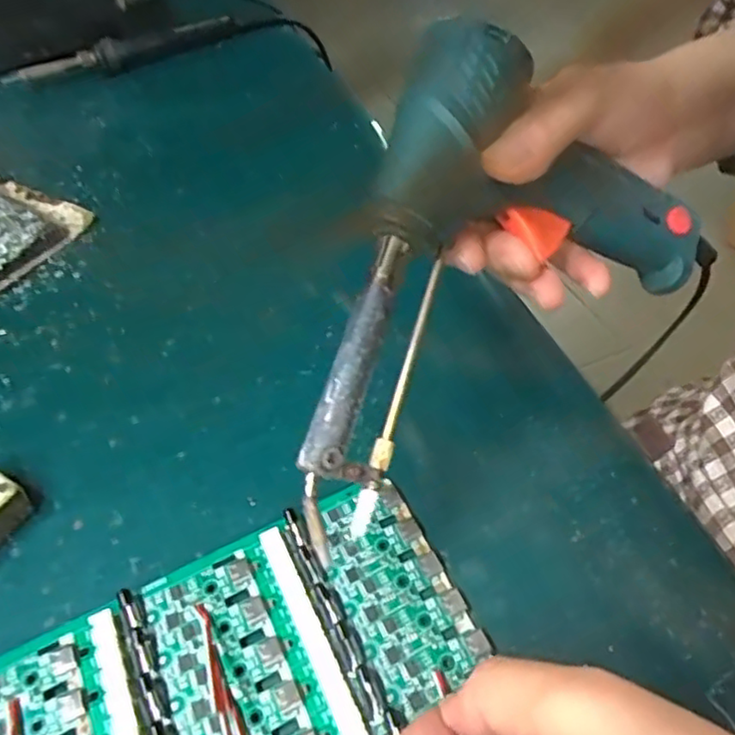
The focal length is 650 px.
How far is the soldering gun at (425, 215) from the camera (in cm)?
23.1
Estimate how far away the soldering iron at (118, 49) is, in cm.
52.9
